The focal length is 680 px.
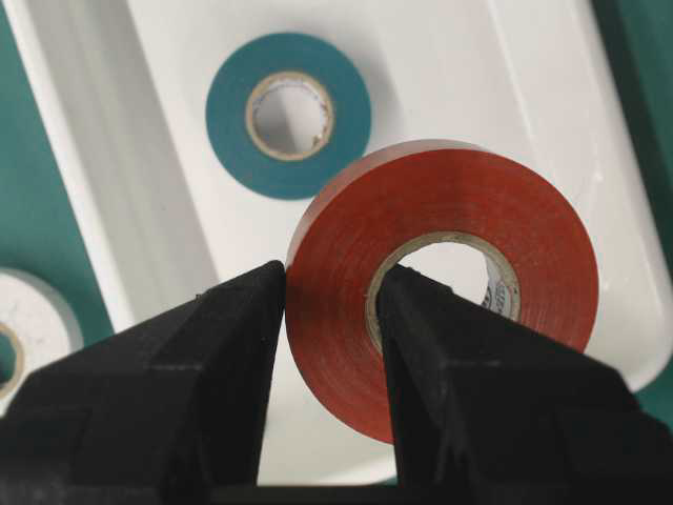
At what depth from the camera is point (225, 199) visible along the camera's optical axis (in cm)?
30.9

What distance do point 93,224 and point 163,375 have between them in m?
0.19

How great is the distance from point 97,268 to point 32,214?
0.06 metres

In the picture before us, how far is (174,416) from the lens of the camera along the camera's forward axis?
8.2 cm

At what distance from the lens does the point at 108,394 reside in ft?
0.27

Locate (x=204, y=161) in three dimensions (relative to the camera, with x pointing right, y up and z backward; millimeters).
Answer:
(-57, 46, -308)

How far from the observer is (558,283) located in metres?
0.15

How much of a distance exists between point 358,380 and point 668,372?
0.24m

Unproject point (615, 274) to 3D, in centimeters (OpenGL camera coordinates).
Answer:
(12.6, -0.5, -30.2)

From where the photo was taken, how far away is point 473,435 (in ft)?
0.26

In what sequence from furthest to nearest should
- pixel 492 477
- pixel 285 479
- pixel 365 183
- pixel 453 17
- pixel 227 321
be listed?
pixel 453 17
pixel 285 479
pixel 365 183
pixel 227 321
pixel 492 477

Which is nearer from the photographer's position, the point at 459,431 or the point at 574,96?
the point at 459,431

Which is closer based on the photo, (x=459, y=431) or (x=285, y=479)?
(x=459, y=431)

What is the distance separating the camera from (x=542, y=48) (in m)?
0.30

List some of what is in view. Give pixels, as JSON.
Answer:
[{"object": "red tape", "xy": [442, 274]}]

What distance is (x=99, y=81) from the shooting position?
0.955ft

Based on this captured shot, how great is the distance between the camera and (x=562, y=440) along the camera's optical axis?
7.8 cm

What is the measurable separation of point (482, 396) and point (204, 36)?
0.26m
